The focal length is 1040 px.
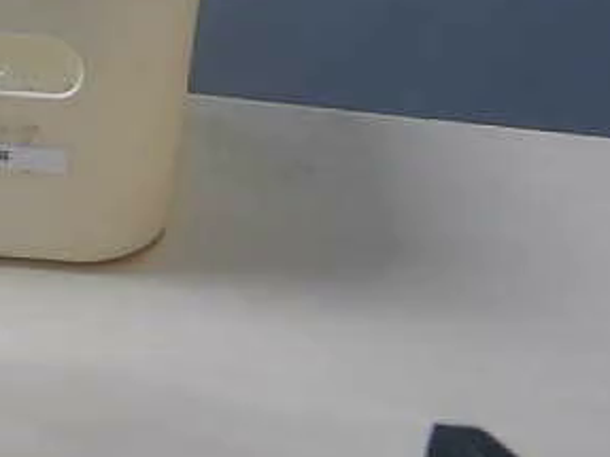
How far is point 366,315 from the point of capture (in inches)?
19.12

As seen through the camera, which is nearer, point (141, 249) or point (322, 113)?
point (141, 249)

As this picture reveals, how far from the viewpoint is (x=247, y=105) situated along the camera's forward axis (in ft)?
2.214

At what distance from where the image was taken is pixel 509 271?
1.756ft

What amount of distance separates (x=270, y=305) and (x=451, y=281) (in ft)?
0.310

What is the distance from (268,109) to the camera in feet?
2.205

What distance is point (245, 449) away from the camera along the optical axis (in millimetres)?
399

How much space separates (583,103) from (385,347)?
585 millimetres

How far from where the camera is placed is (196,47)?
38.86 inches

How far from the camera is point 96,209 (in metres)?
0.472

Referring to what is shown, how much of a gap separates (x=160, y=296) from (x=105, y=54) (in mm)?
117

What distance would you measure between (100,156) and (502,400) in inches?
7.87

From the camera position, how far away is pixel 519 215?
0.587 m

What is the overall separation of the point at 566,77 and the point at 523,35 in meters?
0.056

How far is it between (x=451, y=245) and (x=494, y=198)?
6.3cm

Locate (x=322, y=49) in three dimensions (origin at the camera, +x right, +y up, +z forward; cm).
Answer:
(1.5, 16.6, 97.8)

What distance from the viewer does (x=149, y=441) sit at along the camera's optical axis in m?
0.396

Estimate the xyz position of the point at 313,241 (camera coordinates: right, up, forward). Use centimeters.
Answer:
(0.4, -0.6, 53.7)

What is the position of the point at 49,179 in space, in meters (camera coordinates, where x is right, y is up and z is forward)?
(-0.114, 0.022, 0.459)
